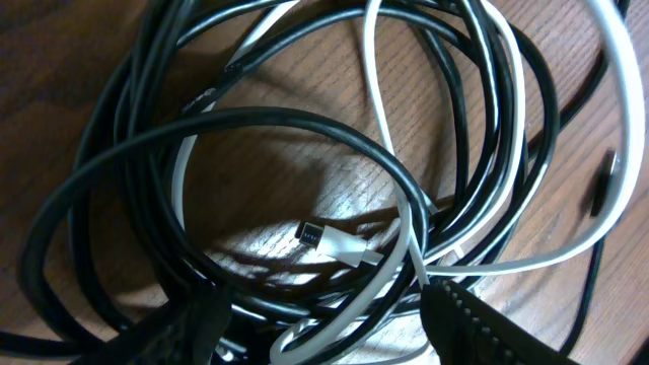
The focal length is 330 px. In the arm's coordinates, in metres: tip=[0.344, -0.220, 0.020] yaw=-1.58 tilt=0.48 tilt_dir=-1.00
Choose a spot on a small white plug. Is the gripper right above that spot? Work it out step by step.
Small white plug: pixel (323, 238)
Where the gripper would land: (292, 259)
Offset right in the image ≈ 0.011 m
Offset up in the image ≈ 0.008 m
Image right, in the arm's axes = (cos(yaw), sin(yaw)) = (cos(-1.58), sin(-1.58)) = (-0.009, -1.000)
Image up, in the arm's axes = (-sin(yaw), cos(yaw)) = (1.000, -0.009)
Move = offset right · image right + offset up · image up = 0.011 · (-0.009, -1.000) + 0.008 · (1.000, -0.009) = (0.008, -0.011) m
New position = tip + move = (0.344, -0.220) + (0.008, -0.011) = (0.352, -0.231) m
Distance to move = √(0.008² + (-0.011)²) = 0.014 m
Lined up (within 0.02 m)? 0.014 < 0.02, so yes
